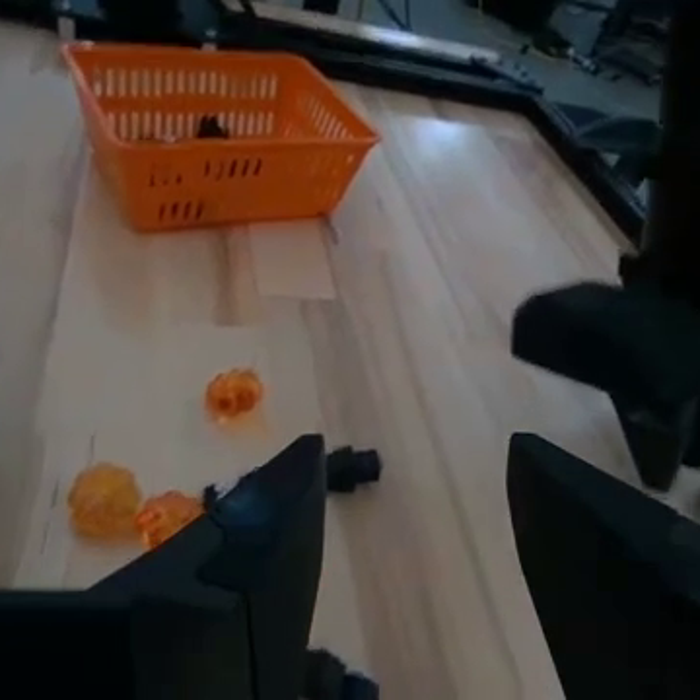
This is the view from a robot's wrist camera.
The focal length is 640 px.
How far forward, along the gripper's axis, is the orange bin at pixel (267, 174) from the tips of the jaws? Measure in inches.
The orange bin at pixel (267, 174) is 10 inches ahead.
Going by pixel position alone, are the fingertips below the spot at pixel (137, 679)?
No.
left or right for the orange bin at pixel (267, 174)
That's left.
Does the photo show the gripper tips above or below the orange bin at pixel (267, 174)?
In the photo, the gripper tips are below the orange bin at pixel (267, 174).
